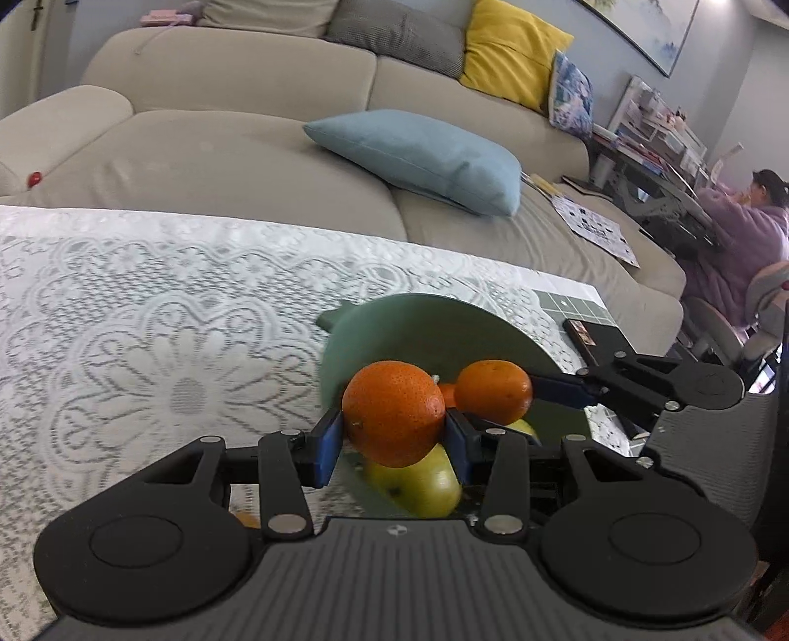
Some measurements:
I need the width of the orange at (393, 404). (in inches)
about 1.6 inches

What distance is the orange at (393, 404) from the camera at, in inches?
about 5.4 inches

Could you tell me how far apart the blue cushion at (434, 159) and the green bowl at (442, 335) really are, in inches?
about 18.3 inches

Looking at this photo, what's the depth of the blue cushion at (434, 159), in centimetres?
about 63.8 centimetres

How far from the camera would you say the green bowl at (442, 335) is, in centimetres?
about 30.7 centimetres

